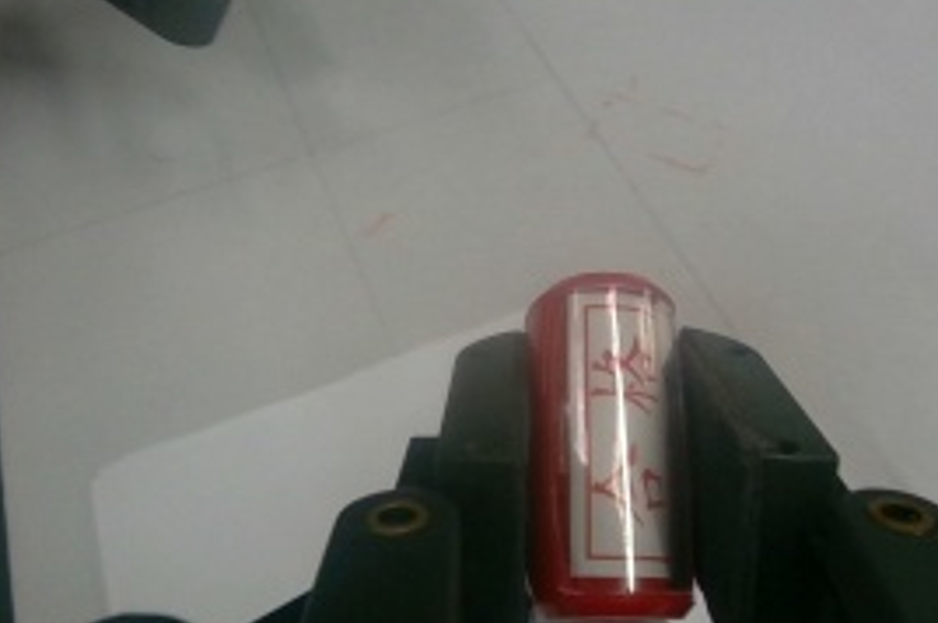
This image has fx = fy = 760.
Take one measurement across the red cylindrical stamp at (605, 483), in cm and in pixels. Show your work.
Real size: about 4.5 cm
Endpoints: (593, 274), (614, 620)
Size in pixels = sqrt((614 - 593)^2 + (620 - 274)^2) = 347 px
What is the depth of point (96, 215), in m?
0.244
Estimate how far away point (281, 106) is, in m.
0.270
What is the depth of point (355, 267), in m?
0.232
